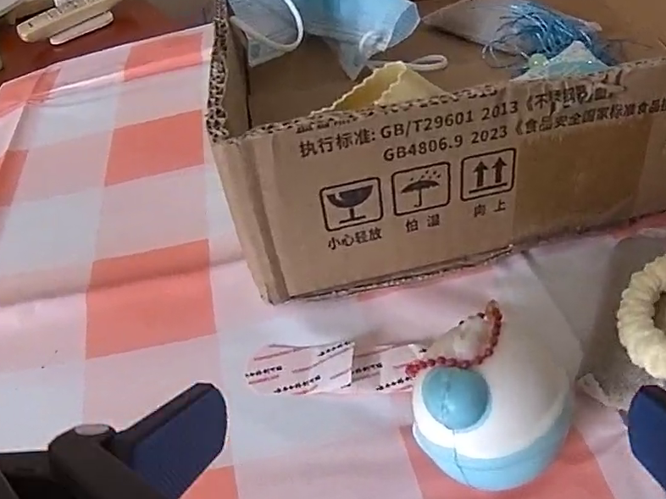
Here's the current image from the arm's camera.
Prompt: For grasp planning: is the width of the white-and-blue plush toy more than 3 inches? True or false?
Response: false

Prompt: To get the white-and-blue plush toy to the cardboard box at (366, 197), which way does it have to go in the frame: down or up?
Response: up

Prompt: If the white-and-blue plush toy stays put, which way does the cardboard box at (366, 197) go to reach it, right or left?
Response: right

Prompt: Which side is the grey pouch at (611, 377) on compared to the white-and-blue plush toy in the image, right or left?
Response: right

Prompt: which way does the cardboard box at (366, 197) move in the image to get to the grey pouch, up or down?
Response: down

